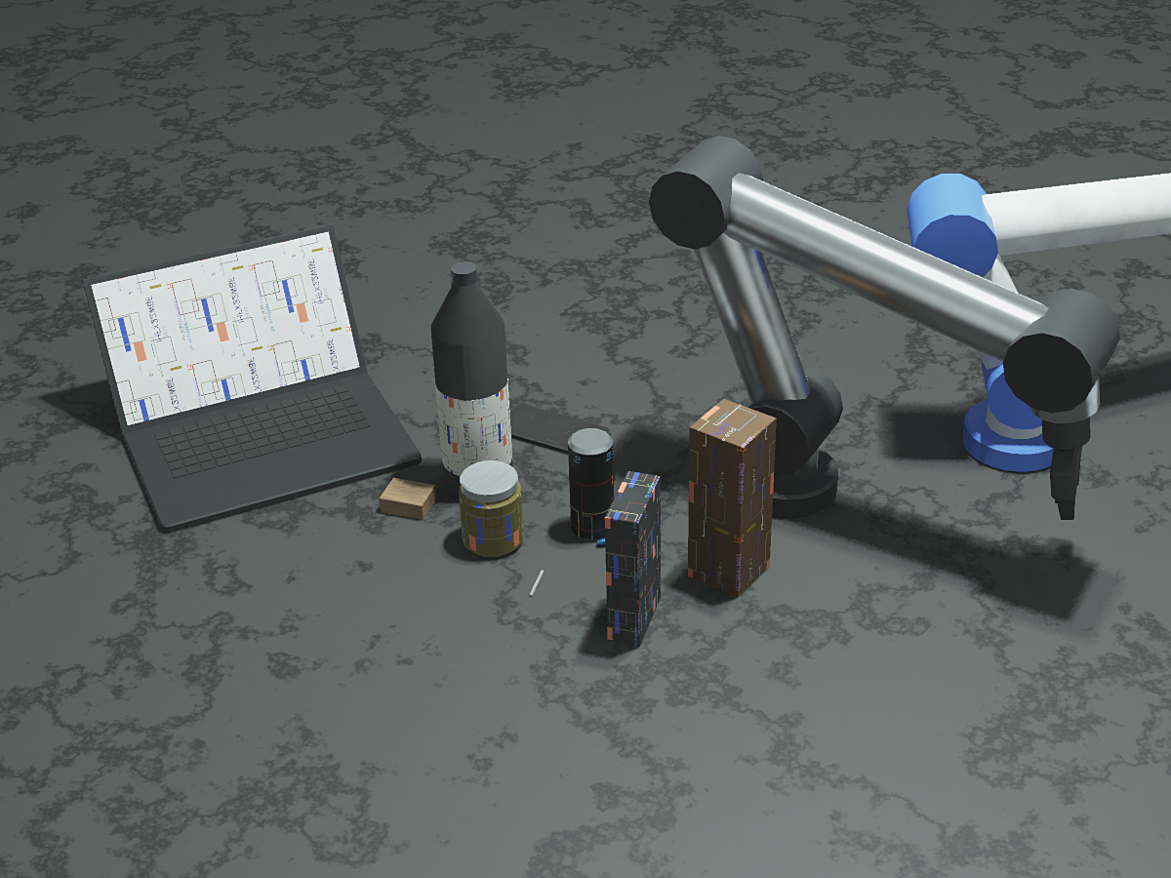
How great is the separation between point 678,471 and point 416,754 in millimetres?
577

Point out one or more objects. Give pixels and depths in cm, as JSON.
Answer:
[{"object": "box", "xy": [730, 497], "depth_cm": 195.8}, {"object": "can", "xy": [590, 482], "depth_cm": 207.1}]

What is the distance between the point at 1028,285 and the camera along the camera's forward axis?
102.52 inches

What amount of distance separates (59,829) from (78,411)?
2.546ft

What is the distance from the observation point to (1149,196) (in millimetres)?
2155

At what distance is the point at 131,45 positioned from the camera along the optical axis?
346.0 cm

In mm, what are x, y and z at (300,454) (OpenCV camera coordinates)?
(-368, 20, 2270)

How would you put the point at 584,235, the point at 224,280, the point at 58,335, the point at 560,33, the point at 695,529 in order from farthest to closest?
1. the point at 560,33
2. the point at 584,235
3. the point at 58,335
4. the point at 224,280
5. the point at 695,529

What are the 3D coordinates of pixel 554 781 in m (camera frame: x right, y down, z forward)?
(-0.031, 0.351, 1.798)

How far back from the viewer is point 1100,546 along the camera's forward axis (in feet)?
6.863

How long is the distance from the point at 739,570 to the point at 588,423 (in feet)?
1.288

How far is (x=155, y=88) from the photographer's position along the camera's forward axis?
3.283 meters

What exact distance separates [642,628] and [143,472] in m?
0.707

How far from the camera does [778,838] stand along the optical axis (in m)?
1.728

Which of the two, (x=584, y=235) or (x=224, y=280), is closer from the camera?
(x=224, y=280)

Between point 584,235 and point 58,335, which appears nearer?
point 58,335

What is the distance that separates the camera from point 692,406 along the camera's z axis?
92.93 inches

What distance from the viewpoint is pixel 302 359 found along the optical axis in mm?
2393
